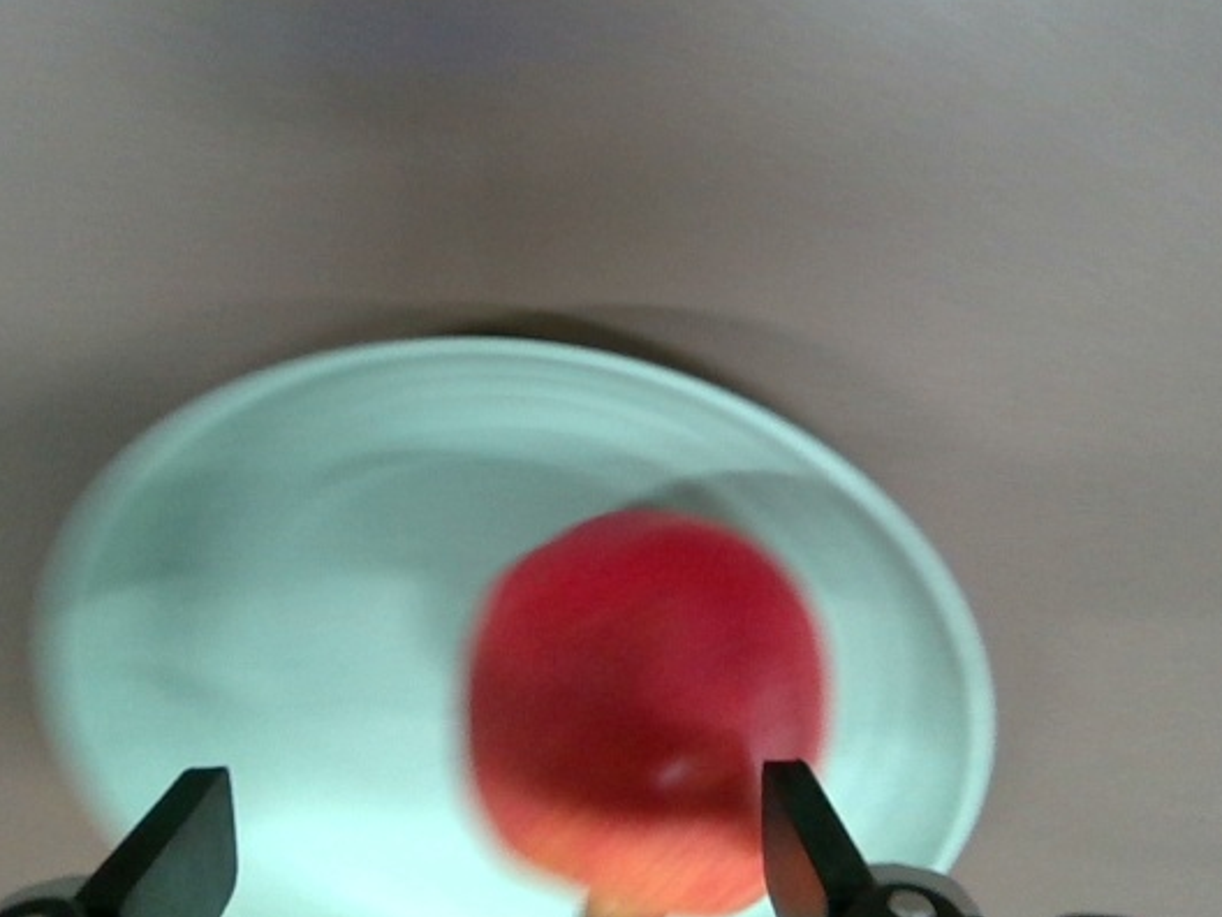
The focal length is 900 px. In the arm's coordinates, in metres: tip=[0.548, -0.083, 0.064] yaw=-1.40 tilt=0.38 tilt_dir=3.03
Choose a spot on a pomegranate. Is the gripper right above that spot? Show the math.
Pomegranate: at (651, 707)
Spot straight below the gripper: (500, 781)
Error right in the picture ≈ 0.026 m
Error up in the picture ≈ 0.022 m
Picture right, in the arm's axes = (cos(yaw), sin(yaw)) = (cos(-1.40), sin(-1.40)) = (0.170, -0.985)
Picture up, in the arm's axes = (-sin(yaw), cos(yaw)) = (0.985, 0.170)
Move = error right × picture right + error up × picture up = 0.026 × (0.170, -0.985) + 0.022 × (0.985, 0.170) = (0.026, -0.022) m
Goal = tip + move = (0.548, -0.083) + (0.026, -0.022) = (0.574, -0.105) m
Distance to move = √(0.026² + (-0.022)²) = 0.034 m
Lined up (within 0.02 m)? 0.034 ≥ 0.02, so no
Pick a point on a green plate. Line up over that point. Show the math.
Green plate: at (251, 591)
Spot straight below the gripper: (500, 781)
Error right in the picture ≈ -0.074 m
Error up in the picture ≈ -0.006 m (measured in the arm's xy plane; from this camera angle, the point appears above the landing spot)
Picture right, in the arm's axes = (cos(yaw), sin(yaw)) = (cos(-1.40), sin(-1.40)) = (0.170, -0.985)
Picture up, in the arm's axes = (-sin(yaw), cos(yaw)) = (0.985, 0.170)
Move = error right × picture right + error up × picture up = -0.074 × (0.170, -0.985) + (-0.006) × (0.985, 0.170) = (-0.018, 0.072) m
Goal = tip + move = (0.548, -0.083) + (-0.018, 0.072) = (0.530, -0.011) m
Distance to move = √((-0.018)² + 0.072²) = 0.074 m
Lined up before the move (within 0.02 m)? 0.074 ≥ 0.02, so no
